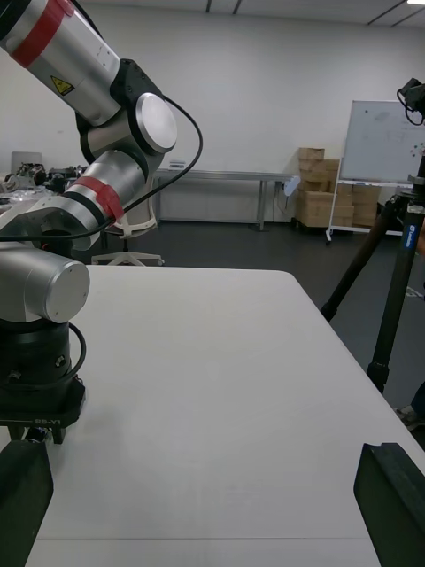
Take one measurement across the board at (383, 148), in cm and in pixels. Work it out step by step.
True size ≈ 91.6 cm
Opposite edges: (381, 181), (386, 101)
Size in the image = sqrt((386 - 381)^2 + (181 - 101)^2) = 80 px
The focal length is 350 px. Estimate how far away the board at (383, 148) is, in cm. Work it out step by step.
Depth = focal length * true size / size in the image = 350 * 91.6 / 80 = 400.7 cm
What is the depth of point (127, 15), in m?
4.465
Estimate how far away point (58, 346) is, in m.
0.394
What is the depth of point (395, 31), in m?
4.669
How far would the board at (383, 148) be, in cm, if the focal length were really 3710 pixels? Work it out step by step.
Depth = focal length * true size / size in the image = 3710 * 91.6 / 80 = 4247.9 cm
